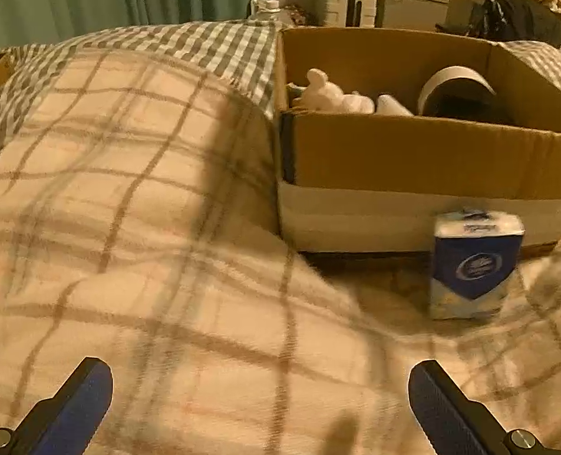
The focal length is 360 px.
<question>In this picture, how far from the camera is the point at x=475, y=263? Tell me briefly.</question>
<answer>Approximately 18.0cm.</answer>
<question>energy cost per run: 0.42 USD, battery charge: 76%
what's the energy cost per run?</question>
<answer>0.42 USD</answer>
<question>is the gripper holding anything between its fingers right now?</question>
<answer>no, it's empty</answer>
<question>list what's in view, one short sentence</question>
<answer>A plaid blanket, a checkered cloth, an open cardboard box with a few white items and a roll inside, a small blue and white carton, and two dark gripper fingers.</answer>
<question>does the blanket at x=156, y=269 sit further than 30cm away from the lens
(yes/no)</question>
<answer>no</answer>
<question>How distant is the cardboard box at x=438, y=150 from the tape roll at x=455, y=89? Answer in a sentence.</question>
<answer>I'd say 17.1cm.</answer>
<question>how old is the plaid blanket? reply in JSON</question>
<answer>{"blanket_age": null, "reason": "can't tell from a photo"}</answer>
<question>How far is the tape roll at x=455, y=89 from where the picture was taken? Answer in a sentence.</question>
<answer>I'd estimate 28.7cm.</answer>
